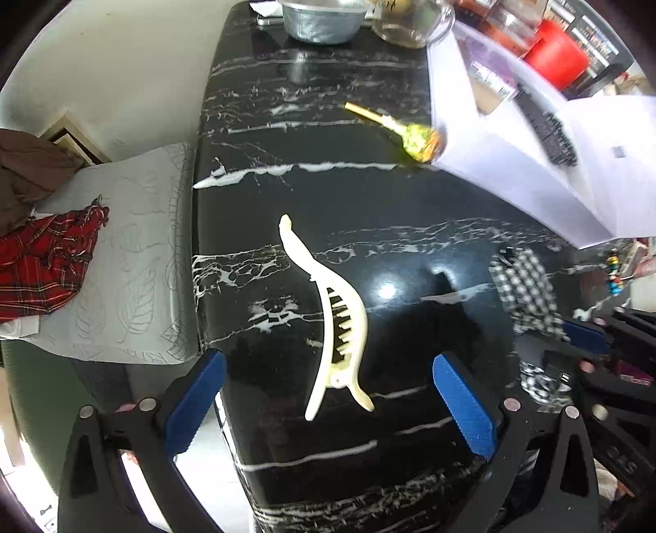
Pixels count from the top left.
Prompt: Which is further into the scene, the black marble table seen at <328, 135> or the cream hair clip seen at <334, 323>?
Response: the black marble table

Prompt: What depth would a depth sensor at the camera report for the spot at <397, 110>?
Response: 170 millimetres

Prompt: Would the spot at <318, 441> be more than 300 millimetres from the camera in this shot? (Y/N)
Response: N

